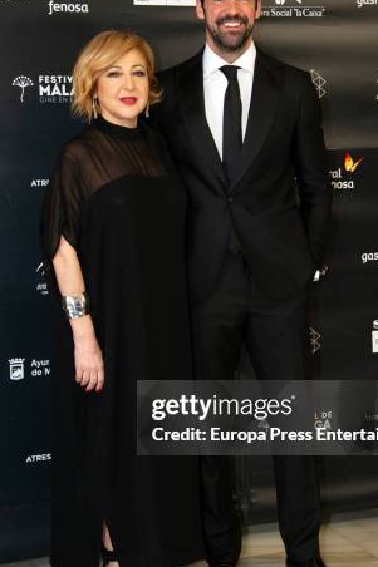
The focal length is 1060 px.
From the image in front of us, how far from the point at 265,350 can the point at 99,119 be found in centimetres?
85

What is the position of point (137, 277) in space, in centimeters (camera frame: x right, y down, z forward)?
(-14, -2, 285)

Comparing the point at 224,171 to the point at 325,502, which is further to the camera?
the point at 325,502

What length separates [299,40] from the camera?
3.70 m

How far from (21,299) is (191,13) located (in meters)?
1.11

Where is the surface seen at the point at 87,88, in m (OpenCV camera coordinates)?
(-0.27, -0.52, 2.85)

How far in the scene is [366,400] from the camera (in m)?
3.93

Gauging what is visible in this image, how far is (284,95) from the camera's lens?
10.3 feet

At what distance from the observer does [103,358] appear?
9.53 ft

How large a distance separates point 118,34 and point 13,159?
0.73 metres

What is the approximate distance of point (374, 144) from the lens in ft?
12.6

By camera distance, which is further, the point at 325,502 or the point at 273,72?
the point at 325,502

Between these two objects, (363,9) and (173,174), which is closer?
(173,174)

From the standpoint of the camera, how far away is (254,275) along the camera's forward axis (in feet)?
10.2

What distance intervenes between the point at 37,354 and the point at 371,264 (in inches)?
49.5

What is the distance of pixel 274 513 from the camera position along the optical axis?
12.8 ft

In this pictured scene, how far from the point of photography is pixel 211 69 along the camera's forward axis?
10.3ft

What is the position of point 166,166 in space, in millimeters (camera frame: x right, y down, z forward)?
(-62, -325, 2946)

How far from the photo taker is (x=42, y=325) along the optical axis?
3.55m

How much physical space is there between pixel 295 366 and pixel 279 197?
51 cm

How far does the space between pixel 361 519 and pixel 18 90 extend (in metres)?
1.99
